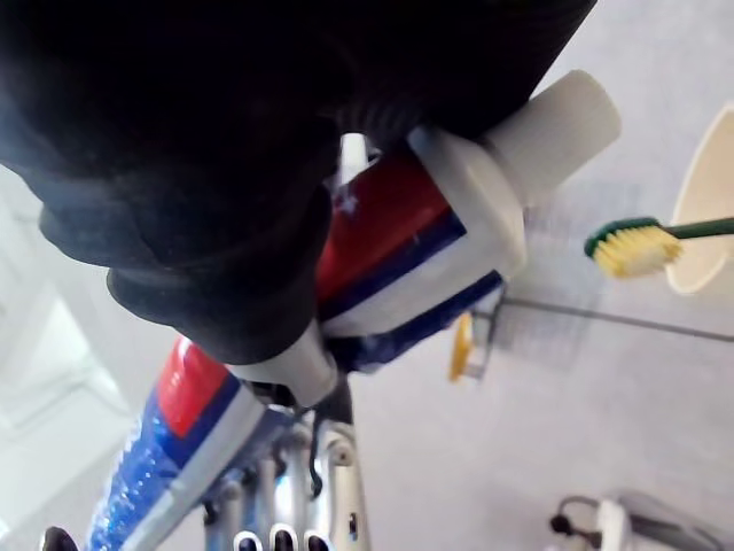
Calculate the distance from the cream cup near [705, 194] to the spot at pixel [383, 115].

32.1 centimeters

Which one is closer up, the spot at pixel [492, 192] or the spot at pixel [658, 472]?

the spot at pixel [492, 192]

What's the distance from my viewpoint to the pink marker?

not visible

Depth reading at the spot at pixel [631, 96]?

35.4 centimeters

